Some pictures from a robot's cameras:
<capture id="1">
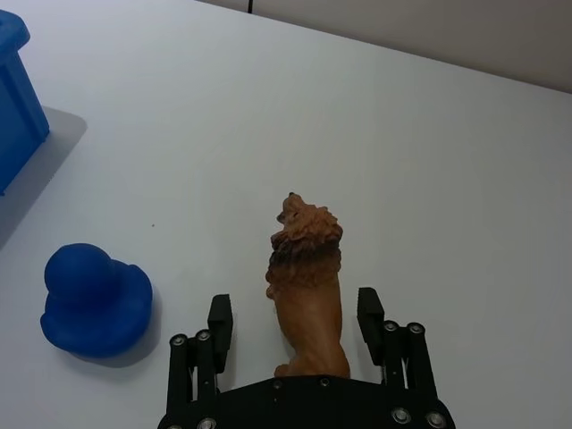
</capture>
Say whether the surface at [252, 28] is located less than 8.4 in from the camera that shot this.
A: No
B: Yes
A
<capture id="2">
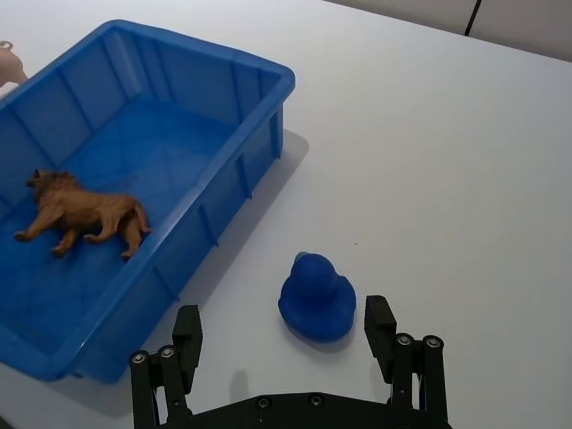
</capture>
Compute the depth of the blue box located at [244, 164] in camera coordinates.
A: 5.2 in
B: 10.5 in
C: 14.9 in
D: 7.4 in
B
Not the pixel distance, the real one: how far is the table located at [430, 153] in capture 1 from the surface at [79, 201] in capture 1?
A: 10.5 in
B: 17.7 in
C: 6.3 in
A
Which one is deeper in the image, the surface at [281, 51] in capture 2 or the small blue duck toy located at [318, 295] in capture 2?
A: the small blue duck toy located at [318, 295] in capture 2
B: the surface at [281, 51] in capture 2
B
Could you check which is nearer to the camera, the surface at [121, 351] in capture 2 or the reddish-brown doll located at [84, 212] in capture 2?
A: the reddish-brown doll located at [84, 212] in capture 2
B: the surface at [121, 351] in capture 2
B
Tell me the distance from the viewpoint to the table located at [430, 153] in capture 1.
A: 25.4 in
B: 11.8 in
B
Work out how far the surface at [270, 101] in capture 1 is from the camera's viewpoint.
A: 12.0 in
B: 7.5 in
A
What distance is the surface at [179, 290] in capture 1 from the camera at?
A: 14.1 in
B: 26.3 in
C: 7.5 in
C
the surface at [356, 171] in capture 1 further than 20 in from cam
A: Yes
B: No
B
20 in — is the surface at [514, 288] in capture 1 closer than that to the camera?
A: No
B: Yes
B
